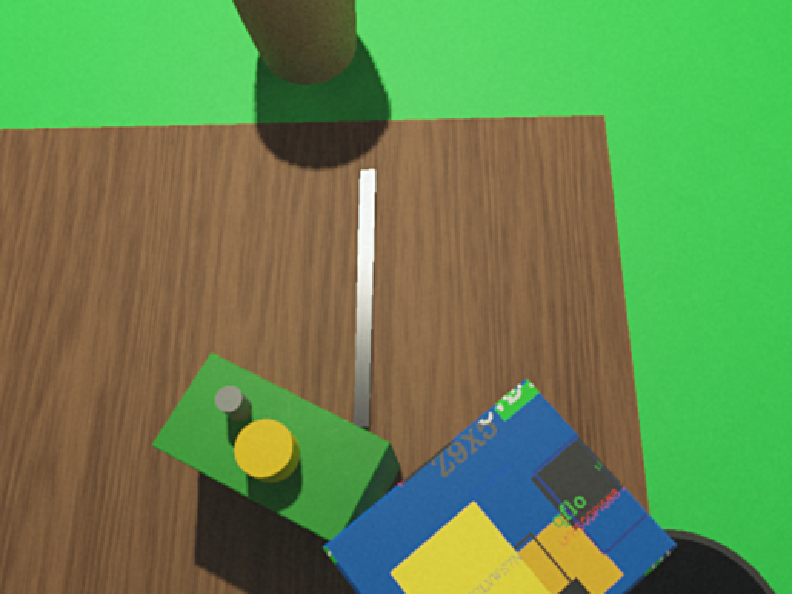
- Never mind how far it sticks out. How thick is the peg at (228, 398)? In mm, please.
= 12
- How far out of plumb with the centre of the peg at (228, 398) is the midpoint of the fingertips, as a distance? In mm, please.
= 135
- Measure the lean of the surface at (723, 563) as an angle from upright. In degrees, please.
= 14
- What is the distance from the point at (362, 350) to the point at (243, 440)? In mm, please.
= 110
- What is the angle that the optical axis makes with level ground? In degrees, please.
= 67
